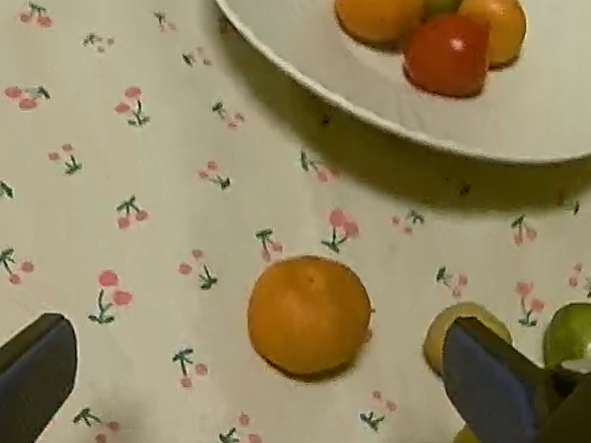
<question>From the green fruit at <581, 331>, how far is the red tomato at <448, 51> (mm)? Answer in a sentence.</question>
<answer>As the crow flies, the green fruit at <581, 331> to the red tomato at <448, 51> is 132 mm.</answer>
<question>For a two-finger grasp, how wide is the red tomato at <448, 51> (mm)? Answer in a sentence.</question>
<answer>A grasp on the red tomato at <448, 51> requires a jaw opening of about 36 mm.</answer>
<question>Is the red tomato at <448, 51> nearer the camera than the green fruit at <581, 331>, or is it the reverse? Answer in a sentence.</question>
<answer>Of the two, the red tomato at <448, 51> and the green fruit at <581, 331>, the one nearest the camera is the green fruit.</answer>
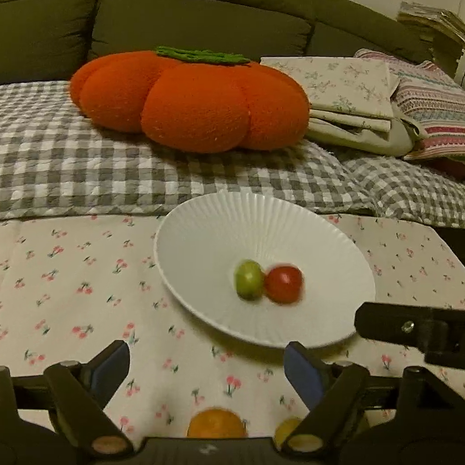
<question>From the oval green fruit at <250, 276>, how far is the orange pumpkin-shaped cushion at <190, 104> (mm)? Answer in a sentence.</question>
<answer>As the crow flies, the oval green fruit at <250, 276> to the orange pumpkin-shaped cushion at <190, 104> is 205 mm.</answer>
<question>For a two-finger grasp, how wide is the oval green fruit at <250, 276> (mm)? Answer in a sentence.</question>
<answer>A grasp on the oval green fruit at <250, 276> requires a jaw opening of about 26 mm.</answer>
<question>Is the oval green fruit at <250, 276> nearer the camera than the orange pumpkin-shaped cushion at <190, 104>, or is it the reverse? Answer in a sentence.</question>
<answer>Of the two, the oval green fruit at <250, 276> and the orange pumpkin-shaped cushion at <190, 104>, the one nearest the camera is the oval green fruit.</answer>
